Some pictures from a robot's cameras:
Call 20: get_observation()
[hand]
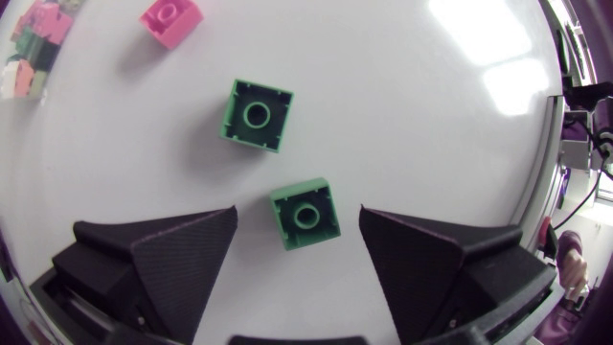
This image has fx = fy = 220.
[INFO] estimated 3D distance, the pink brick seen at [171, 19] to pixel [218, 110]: 70 mm
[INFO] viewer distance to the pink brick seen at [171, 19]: 99 mm
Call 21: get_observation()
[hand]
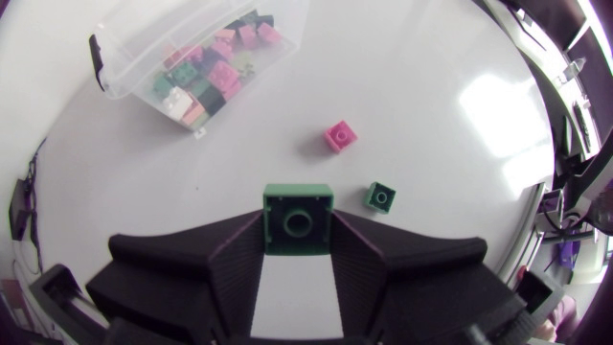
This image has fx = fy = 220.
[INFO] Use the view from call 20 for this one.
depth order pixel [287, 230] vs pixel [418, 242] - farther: Pixel [287, 230]
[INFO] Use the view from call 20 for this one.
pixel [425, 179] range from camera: 140 mm
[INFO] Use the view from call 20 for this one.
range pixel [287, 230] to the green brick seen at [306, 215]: 14 mm
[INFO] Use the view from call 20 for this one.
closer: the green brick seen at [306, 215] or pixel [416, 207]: The green brick seen at [306, 215]
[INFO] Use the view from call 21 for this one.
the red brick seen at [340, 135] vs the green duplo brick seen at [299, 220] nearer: The green duplo brick
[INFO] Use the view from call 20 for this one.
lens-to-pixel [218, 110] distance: 124 mm
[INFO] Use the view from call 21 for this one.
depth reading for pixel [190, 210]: 265 mm
